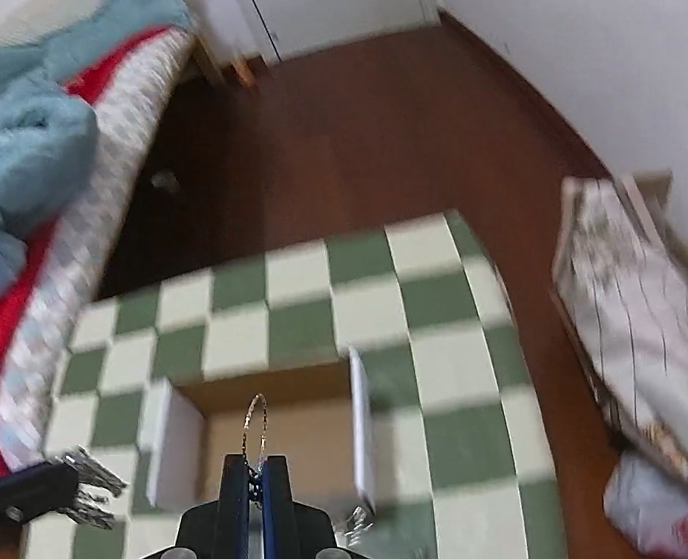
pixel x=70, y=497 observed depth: 5.9 inches
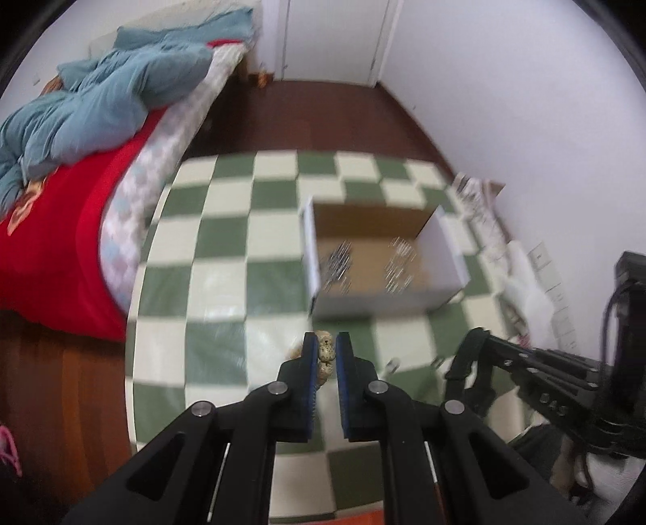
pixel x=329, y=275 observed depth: 12.4 inches
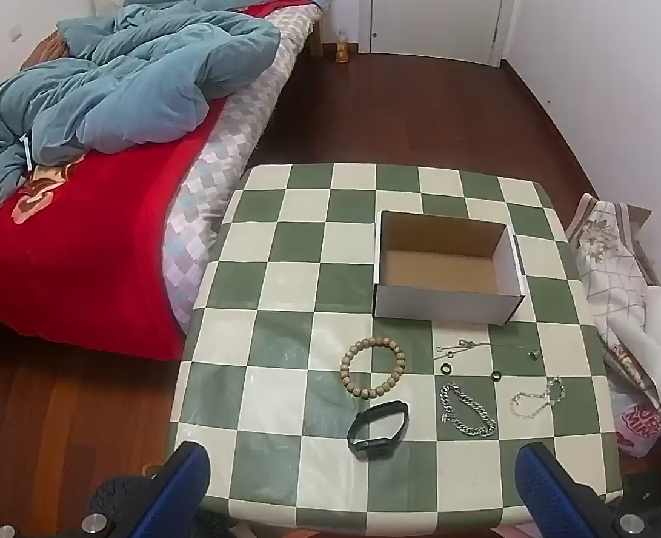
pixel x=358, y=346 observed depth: 17.2 inches
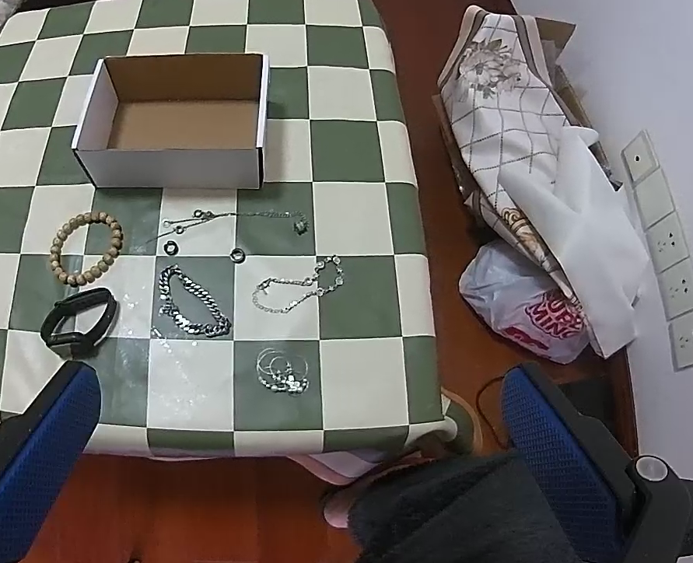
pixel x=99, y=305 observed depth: 16.0 inches
